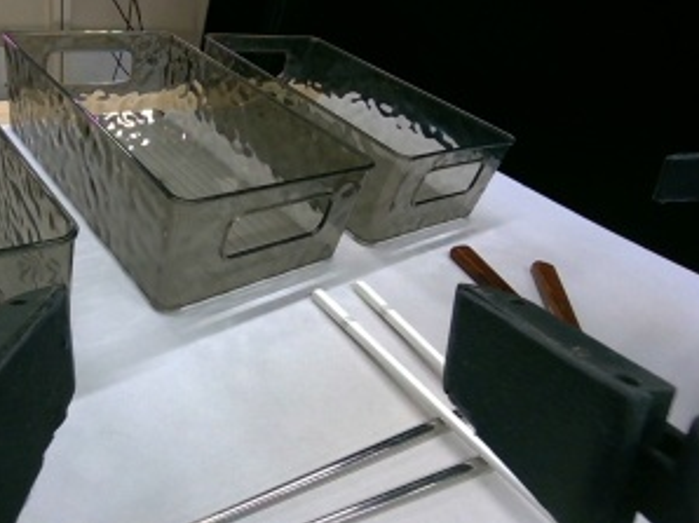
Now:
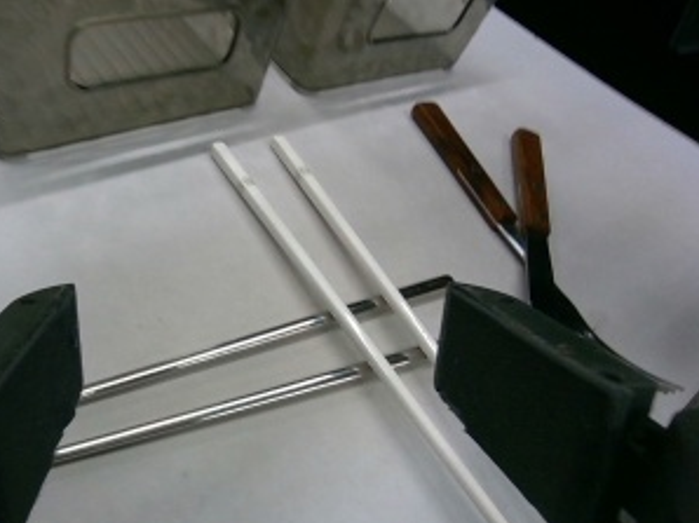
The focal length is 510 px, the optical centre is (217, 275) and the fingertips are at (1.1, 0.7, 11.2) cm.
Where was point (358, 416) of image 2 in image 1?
[483, 502]
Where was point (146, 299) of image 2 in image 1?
[299, 416]
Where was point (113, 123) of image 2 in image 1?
[240, 279]
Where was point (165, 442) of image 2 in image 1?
out of view
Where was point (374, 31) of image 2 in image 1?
[416, 197]
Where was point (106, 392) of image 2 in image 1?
[290, 491]
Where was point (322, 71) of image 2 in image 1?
[378, 228]
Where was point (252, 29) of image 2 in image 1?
[338, 206]
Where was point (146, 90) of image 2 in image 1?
[266, 254]
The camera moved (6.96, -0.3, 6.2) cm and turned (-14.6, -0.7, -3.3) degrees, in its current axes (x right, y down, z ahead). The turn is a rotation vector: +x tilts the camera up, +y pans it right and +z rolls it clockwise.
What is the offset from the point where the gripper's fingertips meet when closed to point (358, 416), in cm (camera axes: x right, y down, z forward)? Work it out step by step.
Match in image 1: (483, 502)
Lens distortion: small
With the camera's turn undone = (483, 502) rotated by (14.6, 0.7, 3.3) degrees = (461, 374)
Shift in x = 461 - 358 = 103 px
Pixels from centre = 461 - 217 = 244 px
Depth = (focal length * move right - pixels from centre * move ahead) / shift = (510 * 6.96 - 244 * 6.2) / 103 = (3549.6 - 1512.8) / 103 = 2036.8 / 103 = 19.8 cm
Right of the camera = (x - centre x) * depth / focal length = (358 - 217) * 19.8 / 510 = 5.5 cm
Down from the camera = (y - centre y) * depth / focal length = (416 - 275) * 19.8 / 510 = 5.5 cm
Offset = (right, down, depth) - fingertips = (5.5, 5.5, 19.8) - (1.1, 0.7, 11.2) = (4.4, 4.8, 8.6) cm
Between the fingers? no
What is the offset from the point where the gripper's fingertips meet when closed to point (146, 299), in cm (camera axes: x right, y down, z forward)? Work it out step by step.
Match in image 1: (299, 416)
Lens distortion: small
With the camera's turn undone = (299, 416) rotated by (14.6, 0.7, 3.3) degrees = (298, 287)
Shift in x = 298 - 146 = 152 px
Pixels from centre = 298 - 217 = 81 px
Depth = (focal length * move right - pixels from centre * move ahead) / shift = (510 * 6.96 - 81 * 6.2) / 152 = (3549.6 - 502.2) / 152 = 3047.4 / 152 = 20.0 cm
Right of the camera = (x - centre x) * depth / focal length = (146 - 217) * 20.0 / 510 = -2.8 cm
Down from the camera = (y - centre y) * depth / focal length = (299 - 275) * 20.0 / 510 = 0.9 cm
Offset = (right, down, depth) - fingertips = (-2.8, 0.9, 20.0) - (1.1, 0.7, 11.2) = (-3.9, 0.2, 8.8) cm
Between the fingers? no
